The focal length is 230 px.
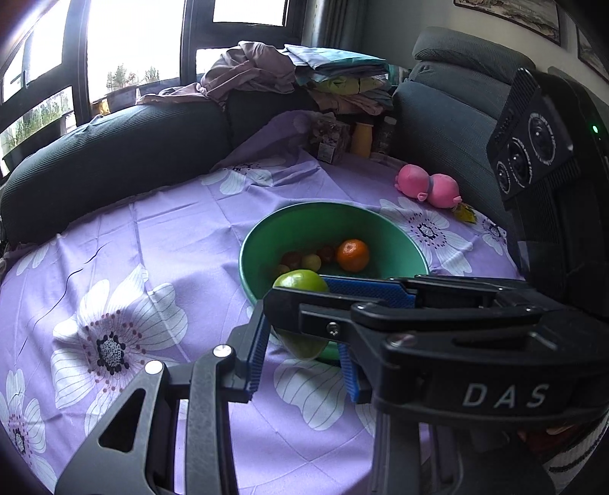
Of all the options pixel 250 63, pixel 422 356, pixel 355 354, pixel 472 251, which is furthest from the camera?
pixel 250 63

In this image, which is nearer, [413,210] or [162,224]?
[162,224]

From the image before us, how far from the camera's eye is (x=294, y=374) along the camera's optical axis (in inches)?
7.48

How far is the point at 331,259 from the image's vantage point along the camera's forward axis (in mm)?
328

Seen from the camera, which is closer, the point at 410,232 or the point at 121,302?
the point at 121,302

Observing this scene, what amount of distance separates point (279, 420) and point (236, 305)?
0.127m

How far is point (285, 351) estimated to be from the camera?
203mm

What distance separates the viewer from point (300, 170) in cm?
50.9

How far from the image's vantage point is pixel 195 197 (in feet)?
1.428

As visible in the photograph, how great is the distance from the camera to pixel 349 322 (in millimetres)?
70

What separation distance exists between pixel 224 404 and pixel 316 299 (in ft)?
0.166

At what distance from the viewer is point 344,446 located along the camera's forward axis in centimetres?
14.3

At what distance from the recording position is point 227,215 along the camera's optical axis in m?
0.396

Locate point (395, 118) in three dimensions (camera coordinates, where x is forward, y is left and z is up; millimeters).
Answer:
(675, -312, 453)

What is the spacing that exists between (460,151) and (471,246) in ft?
1.105

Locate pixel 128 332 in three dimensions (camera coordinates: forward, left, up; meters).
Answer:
(0.203, 0.208, -0.098)

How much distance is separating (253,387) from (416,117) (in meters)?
0.851
